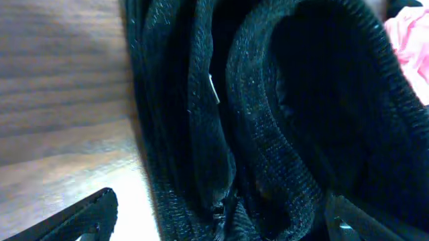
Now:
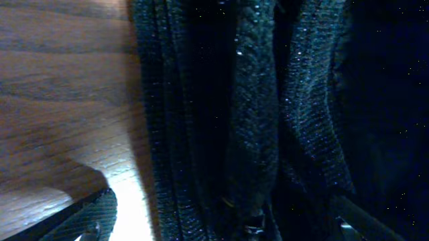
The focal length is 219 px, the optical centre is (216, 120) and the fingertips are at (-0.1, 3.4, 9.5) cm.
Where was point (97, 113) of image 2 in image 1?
[118, 158]
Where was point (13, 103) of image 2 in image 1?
[68, 159]
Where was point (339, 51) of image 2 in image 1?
[279, 90]
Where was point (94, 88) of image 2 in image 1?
[115, 142]
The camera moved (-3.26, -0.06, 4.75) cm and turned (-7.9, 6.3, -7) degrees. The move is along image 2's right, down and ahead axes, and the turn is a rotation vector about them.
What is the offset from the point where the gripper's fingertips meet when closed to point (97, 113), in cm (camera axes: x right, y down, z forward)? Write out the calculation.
Match in image 1: (118, 158)
Lens distortion: small
Without the rotation = (118, 158) rotated by (7.9, -6.3, 7) degrees = (86, 115)
Parallax in x = 86 - 97 = -11 px
Pixels from centre = 86 - 216 = -130 px
Depth = (focal length * move right - pixels from centre * move ahead) / parallax = (219 * (-3.26) - (-130) * 4.75) / (-11) = (-713.94 - (-617.5)) / (-11) = -96.44 / (-11) = 8.8 cm
Right of the camera = (x - centre x) * depth / focal length = (97 - 216) * 8.8 / 219 = -4.8 cm
Down from the camera = (y - centre y) * depth / focal length = (113 - 120) * 8.8 / 219 = -0.3 cm
From the fingertips = (right, down, depth) - fingertips = (-4.8, -0.3, 8.8) - (-0.1, 3.4, 9.5) = (-4.7, -3.7, -0.7) cm
Would closing now pinch that exact spot? no
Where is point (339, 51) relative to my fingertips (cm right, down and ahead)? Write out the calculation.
Match in image 1: (279, 90)
Lens distortion: small
Without the rotation = (279, 90) rotated by (7.9, -6.3, 7) degrees = (260, 66)
Parallax in x = 260 - 339 = -79 px
Pixels from centre = 260 - 216 = 44 px
Depth = (focal length * move right - pixels from centre * move ahead) / parallax = (219 * (-3.26) - 44 * 4.75) / (-79) = (-713.94 - 209) / (-79) = -922.94 / (-79) = 11.7 cm
Right of the camera: about 6.7 cm
Down from the camera: about -3.8 cm
From the fingertips = (right, down, depth) - fingertips = (6.7, -3.8, 11.7) - (-0.1, 3.4, 9.5) = (6.8, -7.2, 2.2) cm
Would closing now pinch that exact spot? no
